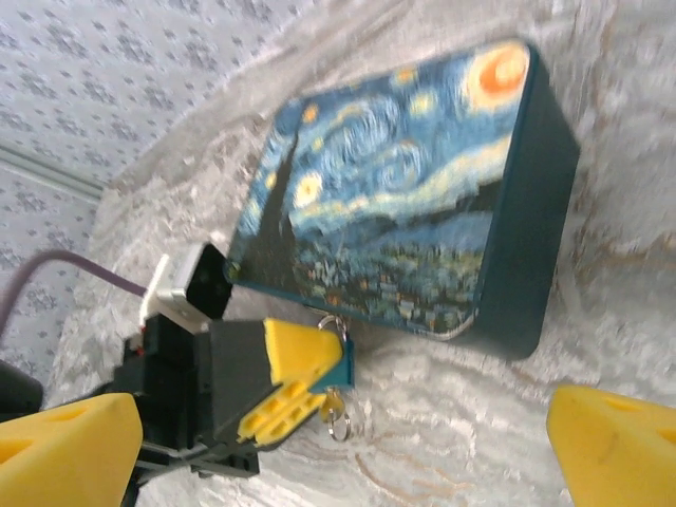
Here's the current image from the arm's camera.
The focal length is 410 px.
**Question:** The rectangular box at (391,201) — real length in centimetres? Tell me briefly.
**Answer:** Maybe 18.1cm.

